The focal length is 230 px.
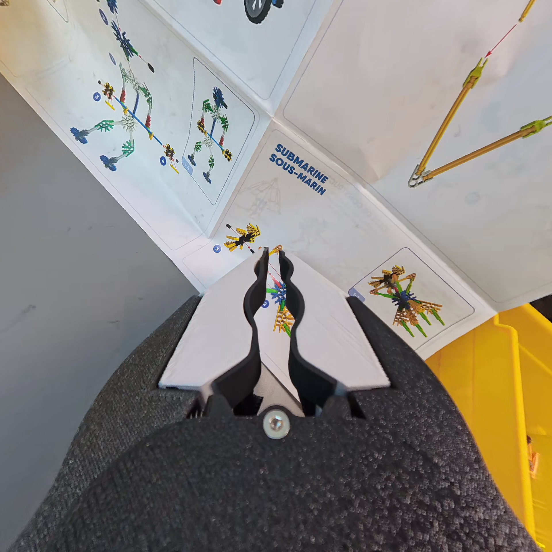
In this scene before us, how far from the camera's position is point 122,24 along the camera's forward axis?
0.14 m

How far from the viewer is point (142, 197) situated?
0.19 m

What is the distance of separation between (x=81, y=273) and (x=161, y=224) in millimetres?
63

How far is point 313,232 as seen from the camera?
0.535ft

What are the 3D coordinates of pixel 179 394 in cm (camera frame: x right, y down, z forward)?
(-2.6, 3.2, 6.2)

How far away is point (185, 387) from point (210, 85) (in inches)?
6.03

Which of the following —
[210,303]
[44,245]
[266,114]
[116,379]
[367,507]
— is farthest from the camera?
[44,245]

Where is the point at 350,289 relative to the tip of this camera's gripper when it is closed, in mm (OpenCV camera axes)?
(55, 25, 19)

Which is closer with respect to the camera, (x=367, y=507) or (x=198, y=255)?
(x=367, y=507)

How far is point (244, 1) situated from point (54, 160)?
17.2 cm

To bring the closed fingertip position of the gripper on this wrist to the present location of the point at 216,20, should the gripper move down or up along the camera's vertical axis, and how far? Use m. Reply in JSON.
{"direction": "up", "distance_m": 0.106}

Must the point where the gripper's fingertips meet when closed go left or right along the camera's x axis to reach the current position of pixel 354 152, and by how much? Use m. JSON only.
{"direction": "right", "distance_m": 0.044}

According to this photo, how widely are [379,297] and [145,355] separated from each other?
15.0 cm

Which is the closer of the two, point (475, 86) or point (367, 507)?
point (367, 507)

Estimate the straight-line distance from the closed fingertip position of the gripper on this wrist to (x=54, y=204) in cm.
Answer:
16.0

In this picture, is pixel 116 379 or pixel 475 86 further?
pixel 475 86

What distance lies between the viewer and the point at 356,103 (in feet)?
0.37

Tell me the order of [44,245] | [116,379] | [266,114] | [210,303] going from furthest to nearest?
[44,245] → [266,114] → [210,303] → [116,379]

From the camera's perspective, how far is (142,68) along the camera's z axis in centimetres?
15.2

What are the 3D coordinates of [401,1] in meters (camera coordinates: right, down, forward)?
(0.049, -0.108, 0.091)

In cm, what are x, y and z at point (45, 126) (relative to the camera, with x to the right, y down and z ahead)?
(-18.0, -11.7, 18.1)

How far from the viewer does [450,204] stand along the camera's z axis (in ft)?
0.42

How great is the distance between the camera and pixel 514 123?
0.10 meters

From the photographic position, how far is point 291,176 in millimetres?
146

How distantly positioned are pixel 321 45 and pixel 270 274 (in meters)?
0.13

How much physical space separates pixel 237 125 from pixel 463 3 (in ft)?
0.35

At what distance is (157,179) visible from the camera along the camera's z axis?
0.636 feet
